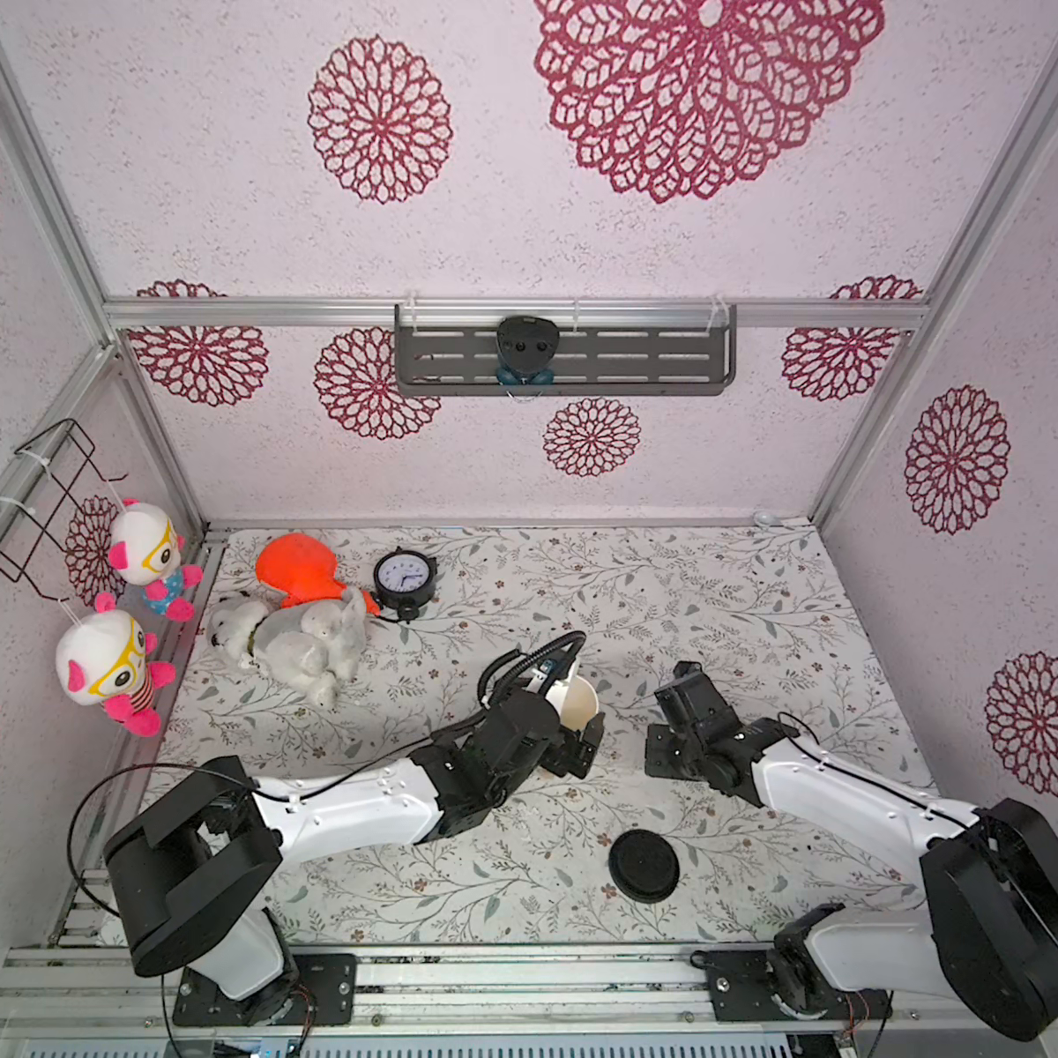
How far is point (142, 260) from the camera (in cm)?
90.2
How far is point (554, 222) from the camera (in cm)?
86.9
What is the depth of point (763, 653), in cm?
106.0
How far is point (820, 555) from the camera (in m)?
1.201
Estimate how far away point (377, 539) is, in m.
1.223
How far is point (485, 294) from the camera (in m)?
0.946
